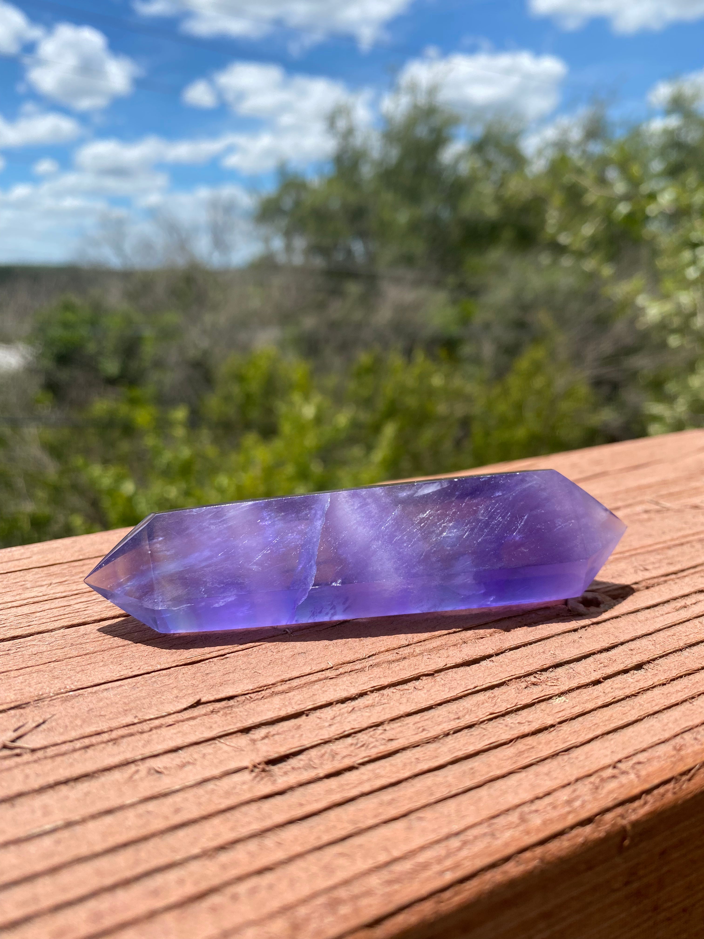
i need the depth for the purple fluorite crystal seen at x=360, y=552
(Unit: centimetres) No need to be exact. 14cm.
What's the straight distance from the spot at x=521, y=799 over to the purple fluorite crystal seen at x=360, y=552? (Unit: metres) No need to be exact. 0.05m.
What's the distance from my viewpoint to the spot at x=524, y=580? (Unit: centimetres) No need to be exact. 14cm.
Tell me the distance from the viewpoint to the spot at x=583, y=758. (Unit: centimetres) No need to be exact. 11cm.
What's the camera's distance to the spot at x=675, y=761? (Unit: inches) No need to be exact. 4in.
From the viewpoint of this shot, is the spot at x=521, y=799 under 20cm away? Yes.
